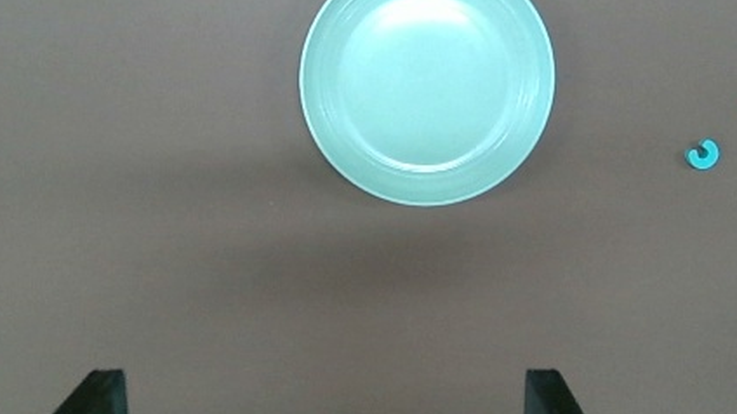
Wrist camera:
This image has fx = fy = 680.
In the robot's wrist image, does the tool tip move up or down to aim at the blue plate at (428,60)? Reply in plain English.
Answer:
Go up.
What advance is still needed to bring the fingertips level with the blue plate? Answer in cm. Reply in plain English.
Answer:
That'd be 37.9 centimeters.
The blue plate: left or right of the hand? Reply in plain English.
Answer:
Right for the blue plate.
